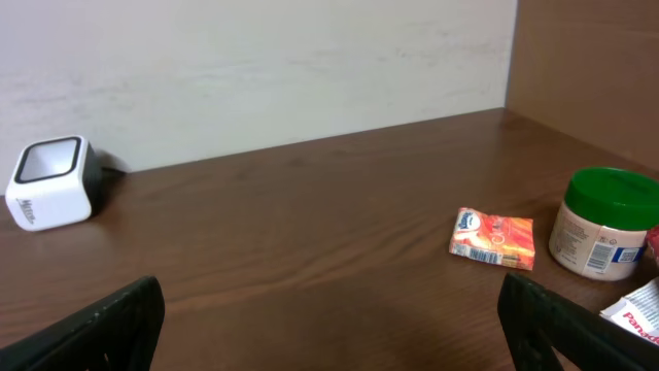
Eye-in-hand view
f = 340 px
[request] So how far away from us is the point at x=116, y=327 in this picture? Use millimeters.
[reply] About 73 mm
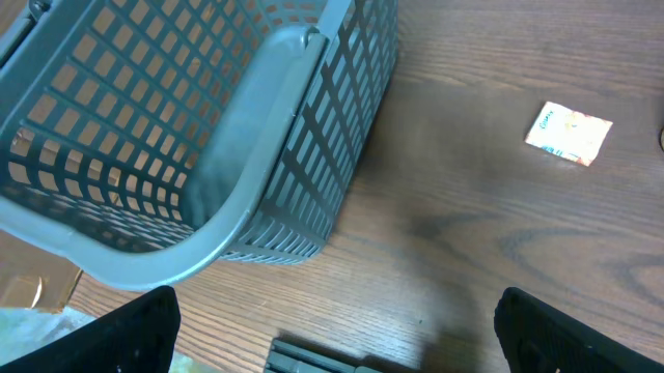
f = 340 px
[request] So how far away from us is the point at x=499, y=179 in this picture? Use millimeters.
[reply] About 413 mm
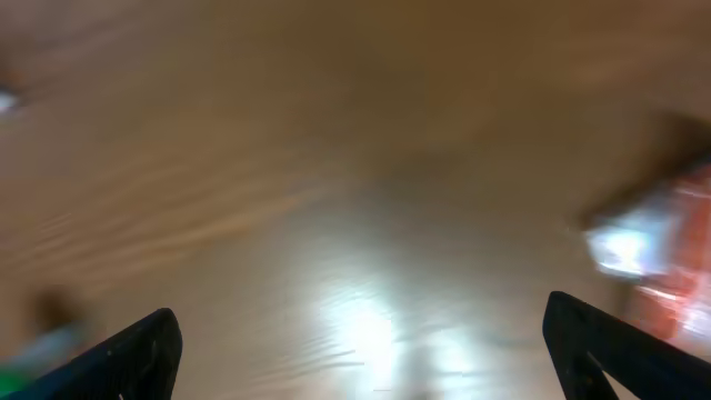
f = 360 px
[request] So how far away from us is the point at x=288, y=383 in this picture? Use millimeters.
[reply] About 385 mm
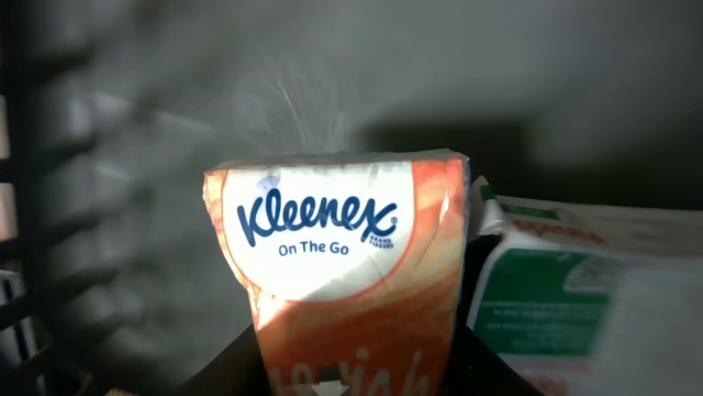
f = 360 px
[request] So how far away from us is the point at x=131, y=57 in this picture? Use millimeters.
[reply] About 130 mm
